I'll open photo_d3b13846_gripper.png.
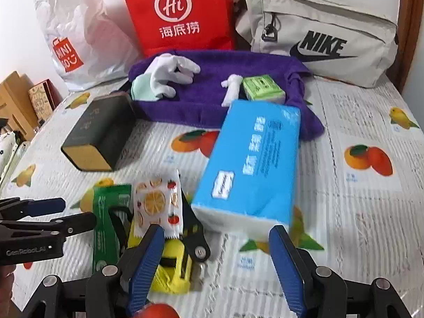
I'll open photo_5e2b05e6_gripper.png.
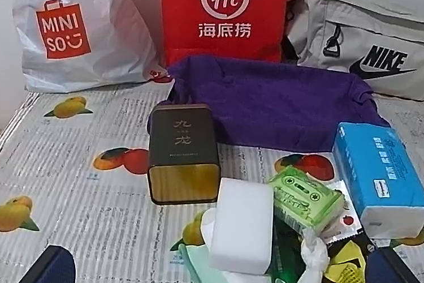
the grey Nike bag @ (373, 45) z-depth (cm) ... 59.2
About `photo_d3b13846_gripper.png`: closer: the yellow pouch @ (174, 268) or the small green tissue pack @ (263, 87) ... yellow pouch
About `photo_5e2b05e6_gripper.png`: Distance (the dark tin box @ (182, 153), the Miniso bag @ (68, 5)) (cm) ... 31.4
